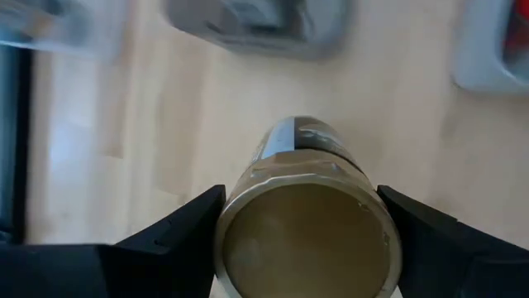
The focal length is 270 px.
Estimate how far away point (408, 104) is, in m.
0.242
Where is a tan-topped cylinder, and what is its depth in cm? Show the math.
Pixel: (307, 242)
Edges: (224, 207), (384, 207)
Size in the image = 384 − 224 = 160 px
Actual size ≈ 4.8 cm
Distance from the camera = focal length × actual size / size in the image = 270 × 4.8 / 160 = 8.1 cm
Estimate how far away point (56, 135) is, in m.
0.337
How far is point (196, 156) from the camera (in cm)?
29.5
